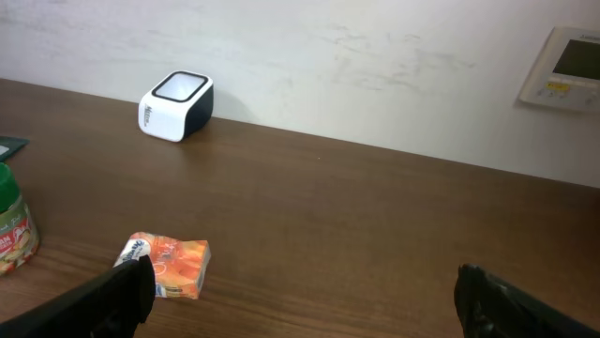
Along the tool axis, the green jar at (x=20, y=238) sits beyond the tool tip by 0.143 m.
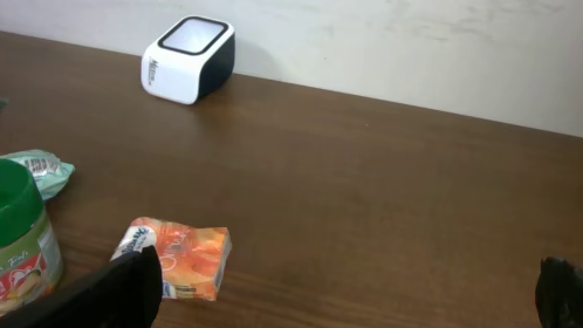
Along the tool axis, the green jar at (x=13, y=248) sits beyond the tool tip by 0.096 m.
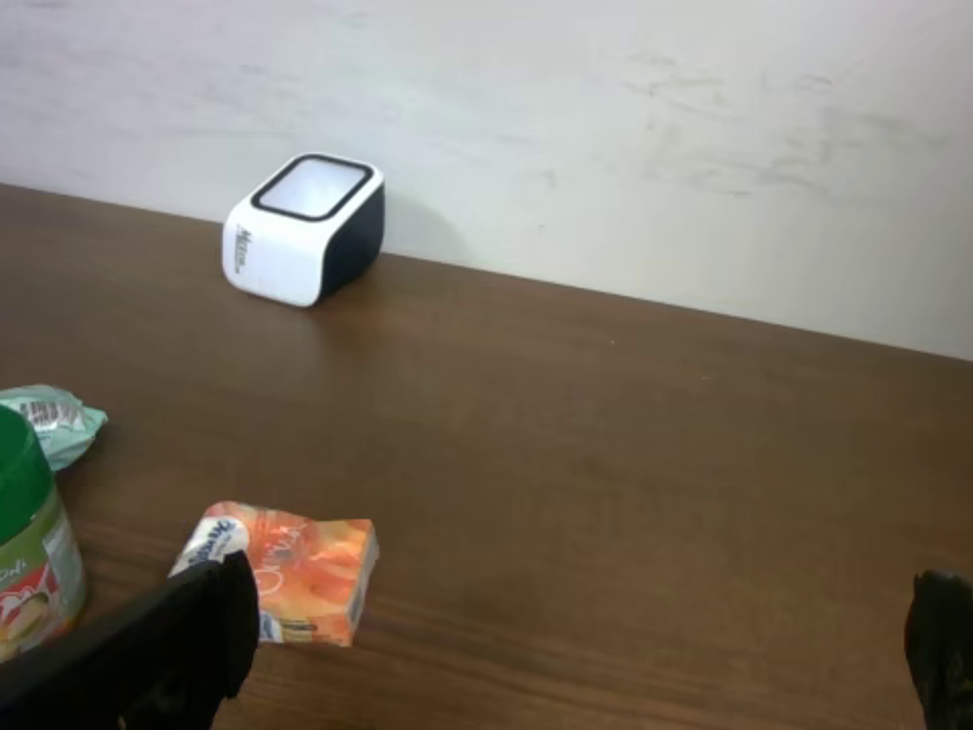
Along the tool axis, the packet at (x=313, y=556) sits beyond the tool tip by 0.144 m.
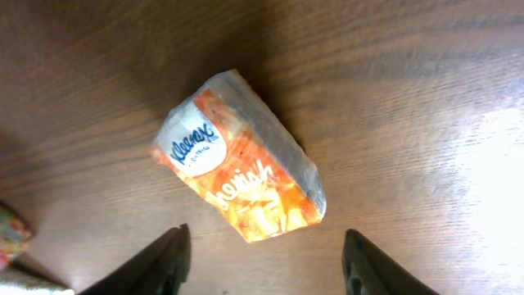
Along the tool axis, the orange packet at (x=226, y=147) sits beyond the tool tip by 0.023 m.
